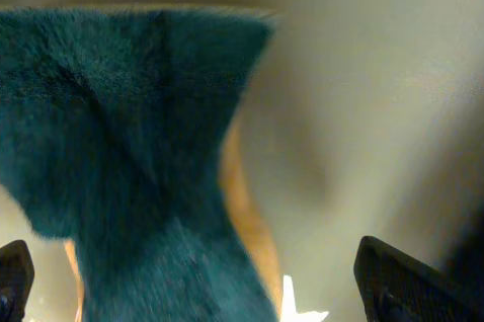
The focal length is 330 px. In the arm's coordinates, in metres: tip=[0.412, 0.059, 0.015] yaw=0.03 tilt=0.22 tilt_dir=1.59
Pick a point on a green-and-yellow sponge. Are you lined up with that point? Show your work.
Green-and-yellow sponge: pixel (114, 131)
Where the gripper would land: (193, 225)
Gap right in the image ≈ -0.024 m
Gap up in the image ≈ 0.035 m
Image right, in the arm's axes = (cos(yaw), sin(yaw)) = (cos(0.03), sin(0.03)) = (1.000, 0.030)
Image up, in the arm's axes = (-sin(yaw), cos(yaw)) = (-0.030, 1.000)
Move = gap right · image right + gap up · image up = -0.024 · (1.000, 0.030) + 0.035 · (-0.030, 1.000) = (-0.025, 0.034) m
Target = tip + move = (0.412, 0.059) + (-0.025, 0.034) = (0.387, 0.093) m
Distance to move = √((-0.025)² + 0.034²) = 0.042 m
Lined up (within 0.02 m)? 0.042 ≥ 0.02, so no
